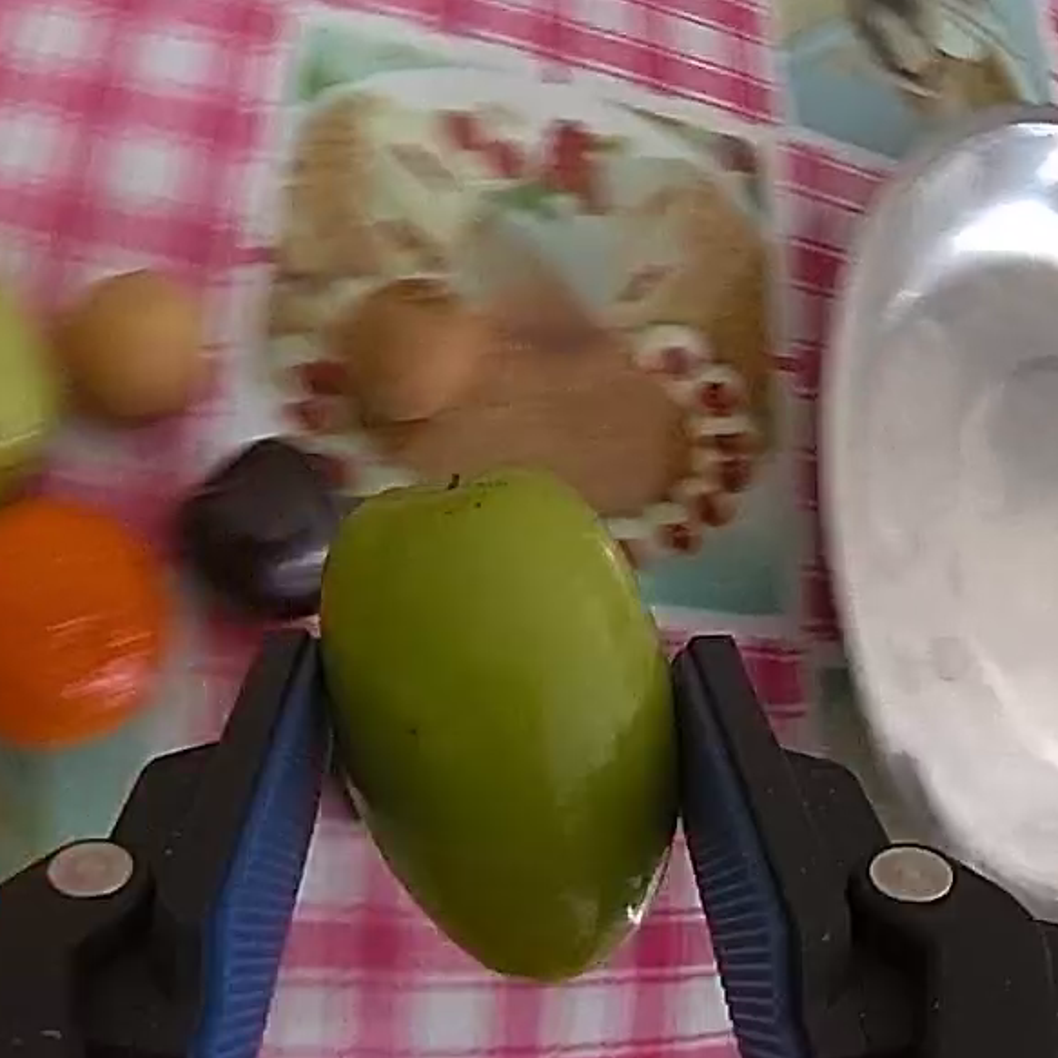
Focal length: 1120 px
(1) In the real world, how wide is the green fruit @ [490, 641]? Use mm. Use a full sentence.
Solution: The true width of the green fruit @ [490, 641] is 33 mm.
(2) the depth at the green fruit @ [490, 641]? Use mm. Use a full sentence.
Solution: From the lens, the green fruit @ [490, 641] is about 100 mm away.
